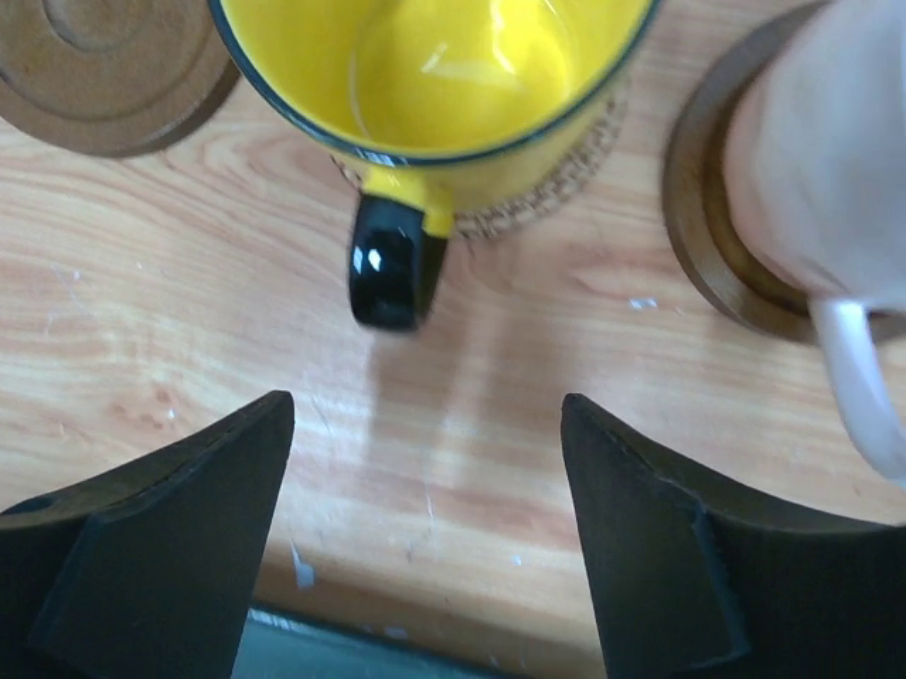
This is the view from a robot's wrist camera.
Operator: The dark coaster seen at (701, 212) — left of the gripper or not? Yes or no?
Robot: No.
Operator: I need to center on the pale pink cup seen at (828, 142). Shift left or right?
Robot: Right.
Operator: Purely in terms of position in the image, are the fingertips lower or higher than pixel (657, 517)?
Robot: Higher.
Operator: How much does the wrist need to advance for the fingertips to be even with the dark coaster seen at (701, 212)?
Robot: 6.3 centimeters.
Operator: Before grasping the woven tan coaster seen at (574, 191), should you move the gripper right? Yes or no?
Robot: Yes.
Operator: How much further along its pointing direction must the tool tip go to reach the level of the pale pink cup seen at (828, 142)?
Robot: 2.1 centimeters.
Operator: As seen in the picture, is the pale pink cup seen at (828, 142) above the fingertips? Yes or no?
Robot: Yes.
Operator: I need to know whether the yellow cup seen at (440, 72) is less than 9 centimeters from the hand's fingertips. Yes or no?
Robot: No.
